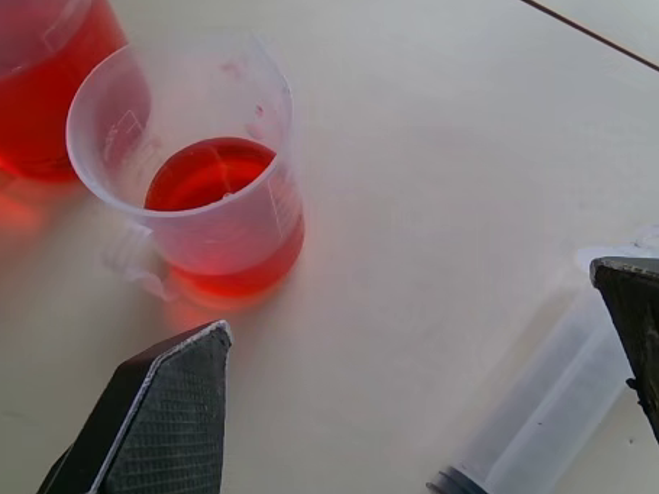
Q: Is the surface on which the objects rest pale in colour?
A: Yes, it is pale.
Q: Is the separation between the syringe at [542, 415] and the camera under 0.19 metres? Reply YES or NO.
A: NO.
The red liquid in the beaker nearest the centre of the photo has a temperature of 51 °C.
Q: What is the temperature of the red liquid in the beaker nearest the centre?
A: 51 °C
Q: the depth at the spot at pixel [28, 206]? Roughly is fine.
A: 0.28 metres.
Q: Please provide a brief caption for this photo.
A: Gripper above beakers of red liquid
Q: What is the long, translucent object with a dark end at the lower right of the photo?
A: It appears to be a large plastic syringe.
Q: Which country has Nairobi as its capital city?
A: Nairobi is the capital city of Kenya.
